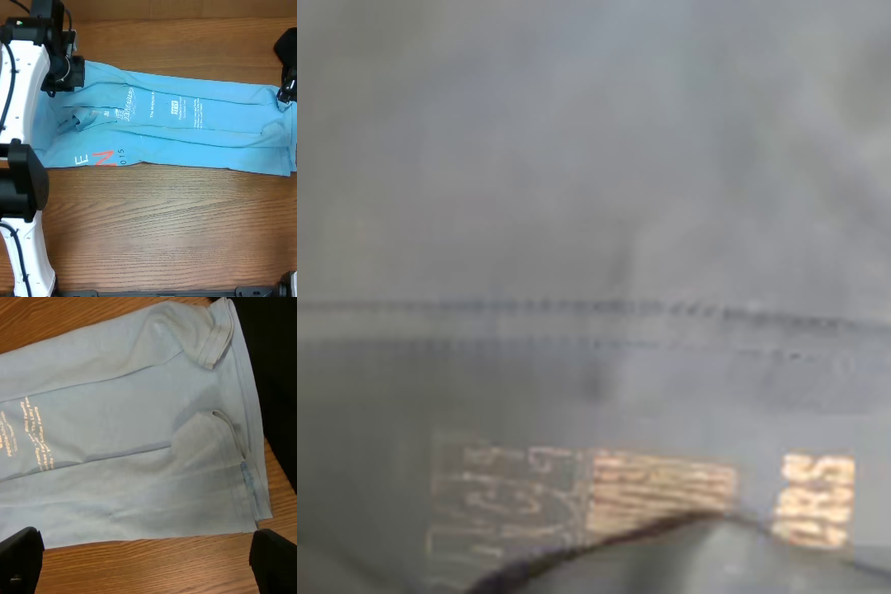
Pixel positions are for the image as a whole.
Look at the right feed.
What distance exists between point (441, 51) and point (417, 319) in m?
0.04

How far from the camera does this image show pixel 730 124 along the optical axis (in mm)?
212

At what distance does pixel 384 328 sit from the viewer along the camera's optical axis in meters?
0.21

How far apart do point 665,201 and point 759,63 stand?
2.5 cm

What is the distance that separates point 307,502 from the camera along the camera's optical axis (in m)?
0.21

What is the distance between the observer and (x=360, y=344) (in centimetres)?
20.8

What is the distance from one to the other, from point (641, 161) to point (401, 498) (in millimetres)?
66

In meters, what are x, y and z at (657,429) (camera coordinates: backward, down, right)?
(-0.217, 0.022, 0.010)

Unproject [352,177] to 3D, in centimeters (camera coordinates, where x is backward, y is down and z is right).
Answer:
(-20.4, -1.8, -3.8)

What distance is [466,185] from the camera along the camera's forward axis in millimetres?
207

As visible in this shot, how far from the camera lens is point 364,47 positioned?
0.663ft

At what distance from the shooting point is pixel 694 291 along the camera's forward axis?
21.5 centimetres

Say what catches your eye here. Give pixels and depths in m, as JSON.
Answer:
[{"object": "shirt", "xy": [584, 185], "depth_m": 0.210}]

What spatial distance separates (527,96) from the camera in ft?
0.68
